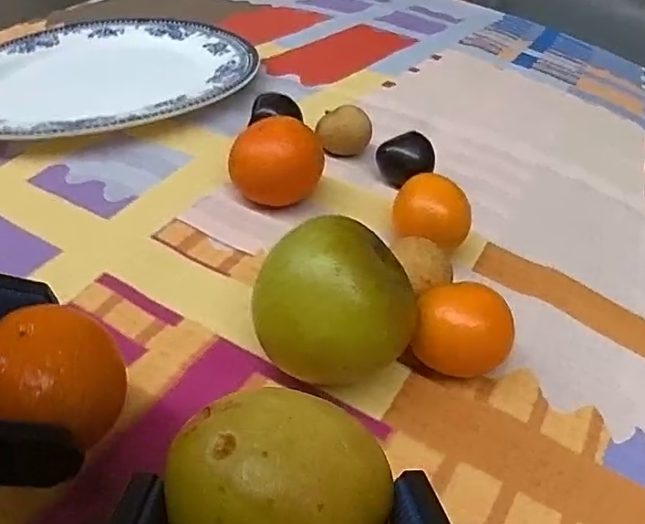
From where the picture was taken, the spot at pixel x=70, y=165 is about 25.8 cm away.
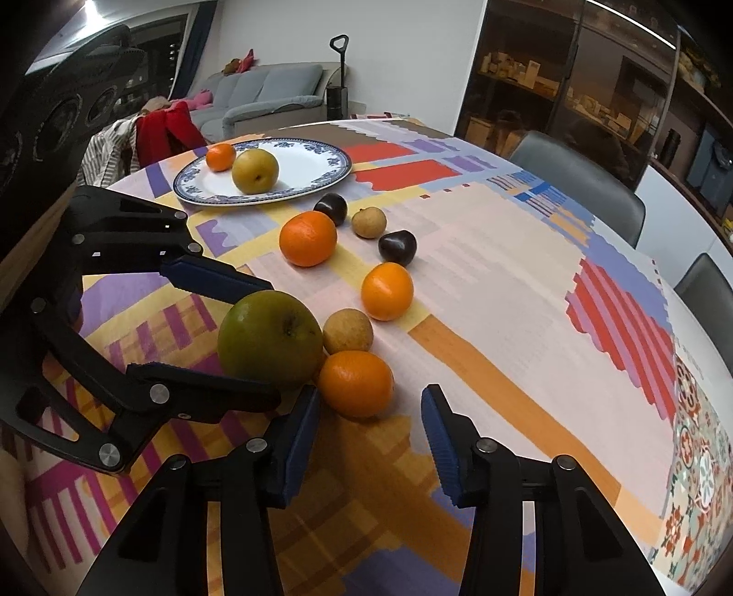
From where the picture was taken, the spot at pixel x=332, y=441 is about 12.4 cm away.
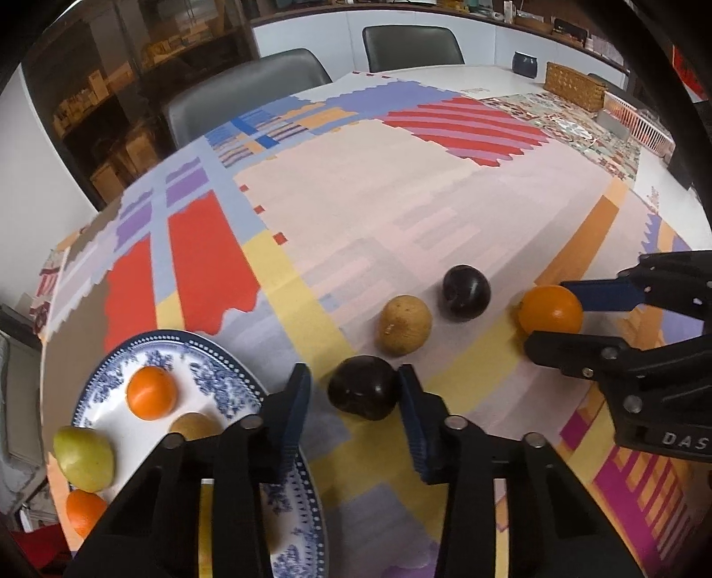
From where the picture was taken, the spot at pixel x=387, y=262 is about 16.6 cm away.
